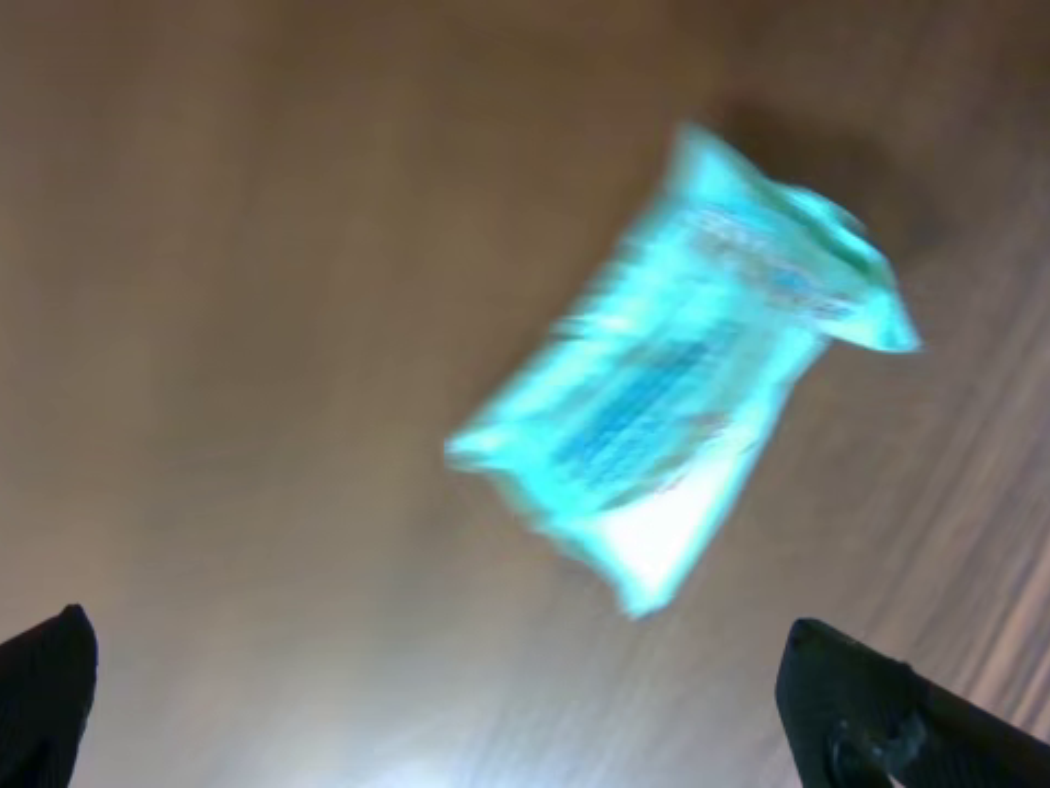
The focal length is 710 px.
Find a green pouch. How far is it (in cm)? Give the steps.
Pixel: (615, 438)
Edges: (549, 533), (830, 203)
Size in pixels = √((830 − 549)² + (533 − 203)²) = 433 px
Real size ≈ 12.1 cm
Distance = focal length × real size ÷ size in pixels = 710 × 12.1 ÷ 433 = 19.8 cm
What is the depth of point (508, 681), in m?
0.26
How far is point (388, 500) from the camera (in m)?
0.28
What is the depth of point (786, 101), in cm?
21.5
